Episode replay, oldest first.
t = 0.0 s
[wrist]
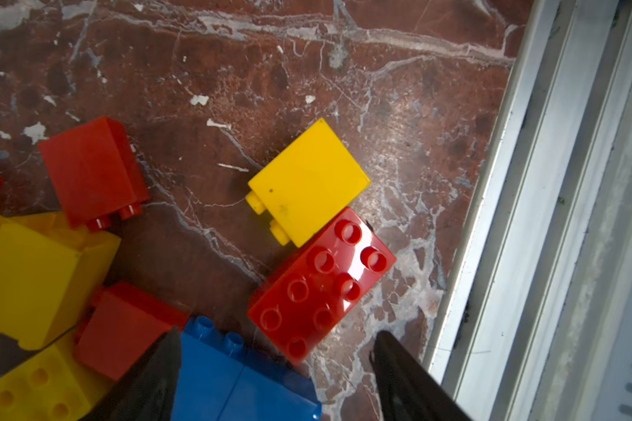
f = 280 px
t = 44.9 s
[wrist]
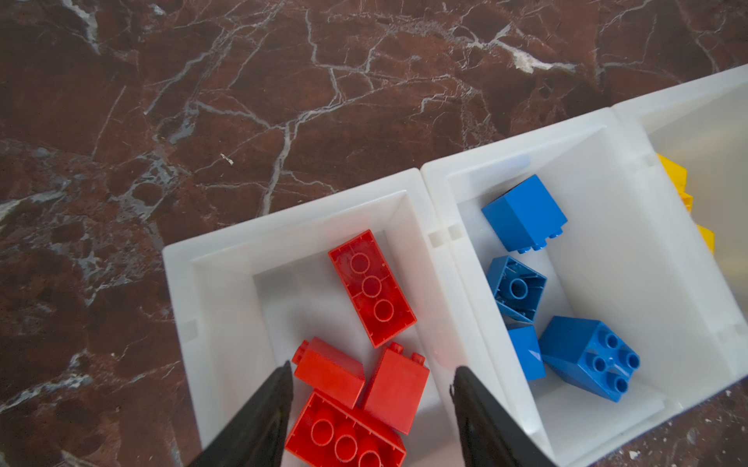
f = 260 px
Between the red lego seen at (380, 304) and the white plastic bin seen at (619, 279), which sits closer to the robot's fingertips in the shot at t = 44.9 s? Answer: the red lego
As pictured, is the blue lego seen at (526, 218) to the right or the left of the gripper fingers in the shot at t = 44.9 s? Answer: right
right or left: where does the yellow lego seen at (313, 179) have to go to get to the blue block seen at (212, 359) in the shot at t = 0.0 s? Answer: left
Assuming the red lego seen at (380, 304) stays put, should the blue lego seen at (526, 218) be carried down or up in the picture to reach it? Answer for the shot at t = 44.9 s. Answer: down
